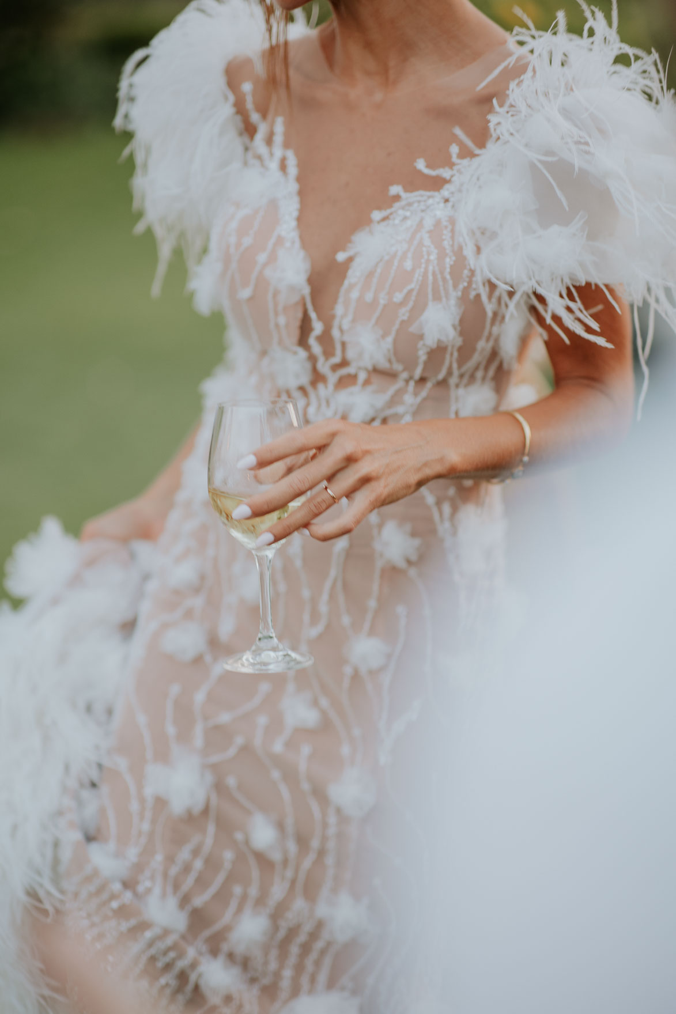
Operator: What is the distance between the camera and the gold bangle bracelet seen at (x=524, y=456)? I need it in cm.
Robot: 126.7cm, roughly.
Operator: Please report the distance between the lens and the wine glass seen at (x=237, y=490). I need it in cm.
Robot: Roughly 112.2cm from the viewpoint.
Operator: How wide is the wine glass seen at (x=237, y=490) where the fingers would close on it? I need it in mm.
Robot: Somewhere near 65mm.
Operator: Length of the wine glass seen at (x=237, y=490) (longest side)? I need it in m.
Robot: That's around 0.199m.
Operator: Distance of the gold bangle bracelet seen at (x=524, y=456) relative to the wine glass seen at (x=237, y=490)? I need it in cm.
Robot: Around 27.1cm.
